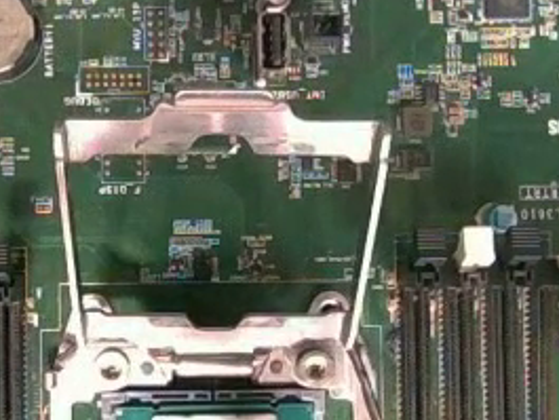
How far do you reckon point column 237, row 334 is from point column 473, row 58? (Unit: m)

0.09 m

From the camera's point of view, is point column 214, row 338 more than 0.33 m away?

No

In this picture, how far from the camera is point column 237, row 334? (Unit: m)

0.19 m

Any idea how far point column 427, row 87 is from point column 119, row 17? (Unit: m)

0.08 m

Camera distance of point column 427, row 87? (Unit: m)

0.20 m

Range to point column 119, row 17? (Unit: m)

0.20 m

